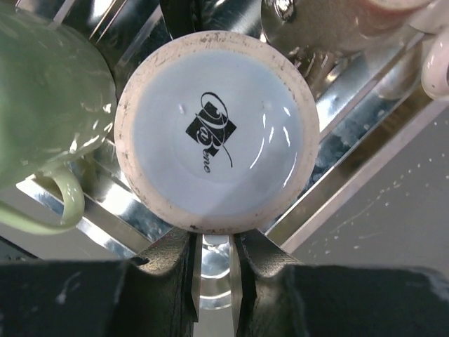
Q1. In terms of distance from the camera, is the pale green mug at (x=42, y=84) closer or farther than the ribbed steel tray at (x=354, y=123)?
A1. closer

Q2. For the ribbed steel tray at (x=354, y=123), the stationary target, which direction must the pale green mug at (x=42, y=84) be moved horizontally in the image?
A2. right

Q3. When the pale blue ceramic mug at (x=216, y=130) is moved to the pale green mug at (x=42, y=84), does it go right or left in the photo?
A3. left

Q4. Is the pale blue ceramic mug at (x=216, y=130) too big across to fit between gripper fingers set to 43 millimetres? Write 1 for yes and 0 for no.
A4. 1

Q5. Moving the pale blue ceramic mug at (x=216, y=130) so it sits at the ribbed steel tray at (x=354, y=123): farther from the camera, or closer to the camera?
A5. farther

